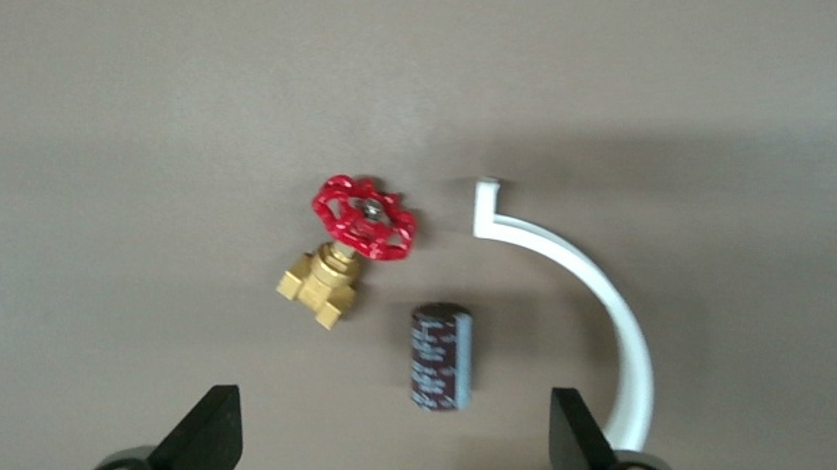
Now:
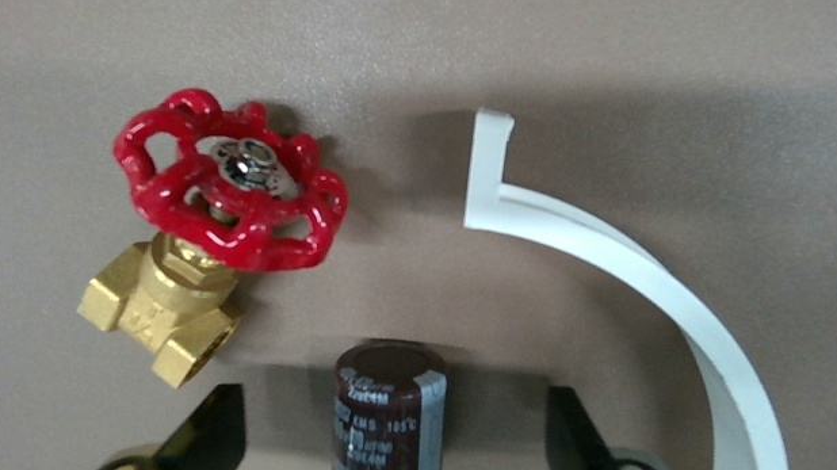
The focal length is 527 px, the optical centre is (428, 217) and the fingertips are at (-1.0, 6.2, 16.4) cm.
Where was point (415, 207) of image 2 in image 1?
[450, 228]
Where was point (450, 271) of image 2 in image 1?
[470, 261]
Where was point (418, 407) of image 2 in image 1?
[456, 331]
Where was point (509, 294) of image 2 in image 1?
[503, 273]
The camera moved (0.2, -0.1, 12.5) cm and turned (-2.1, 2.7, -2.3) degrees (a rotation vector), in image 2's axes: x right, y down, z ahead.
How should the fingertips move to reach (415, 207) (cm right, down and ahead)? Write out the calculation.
Match in image 1: (450, 228)
Lens distortion: small
Without the rotation = (450, 228) rotated by (2.1, -2.7, 2.3) degrees = (425, 209)
Parallax in x = 425 − 415 = 10 px
Pixels from centre = 425 − 428 = -3 px
Depth = (focal length × move right − pixels from centre × move ahead) / parallax = (527 × 0.2 − (-3) × 12.5) / 10 = (105.4 − (-37.5)) / 10 = 142.9 / 10 = 14.3 cm
Right of the camera = (x − centre x) × depth / focal length = (415 − 428) × 14.3 / 527 = -0.4 cm
Down from the camera = (y − centre y) × depth / focal length = (207 − 217) × 14.3 / 527 = -0.3 cm
From the fingertips = (right, down, depth) − fingertips = (-0.4, -0.3, 14.3) − (-1.0, 6.2, 16.4) = (0.6, -6.5, -2.1) cm
Between the fingers? no
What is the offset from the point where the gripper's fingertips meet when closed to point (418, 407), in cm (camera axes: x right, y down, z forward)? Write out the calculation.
Match in image 1: (456, 331)
Lens distortion: small
Without the rotation = (456, 331) rotated by (2.1, -2.7, 2.3) degrees = (427, 311)
Parallax in y = 311 − 407 = -96 px
Pixels from centre = 311 − 217 = 94 px
Depth = (focal length × move down − pixels from centre × move ahead) / parallax = (527 × (-0.1) − 94 × 12.5) / (-96) = (-52.7 − 1175) / (-96) = -1227.7 / (-96) = 12.8 cm
Right of the camera = (x − centre x) × depth / focal length = (418 − 428) × 12.8 / 527 = -0.2 cm
Down from the camera = (y − centre y) × depth / focal length = (407 − 217) × 12.8 / 527 = 4.6 cm
From the fingertips = (right, down, depth) − fingertips = (-0.2, 4.6, 12.8) − (-1.0, 6.2, 16.4) = (0.8, -1.6, -3.6) cm
Between the fingers? no
